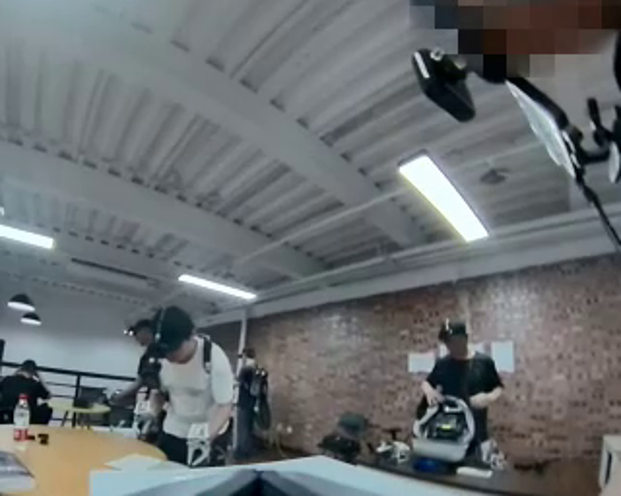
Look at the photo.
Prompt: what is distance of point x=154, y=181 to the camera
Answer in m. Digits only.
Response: 2.66

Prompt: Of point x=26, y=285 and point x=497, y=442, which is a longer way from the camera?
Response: point x=26, y=285

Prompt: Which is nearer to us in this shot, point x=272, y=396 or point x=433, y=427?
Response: point x=433, y=427

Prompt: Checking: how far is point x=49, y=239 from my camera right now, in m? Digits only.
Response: 2.38

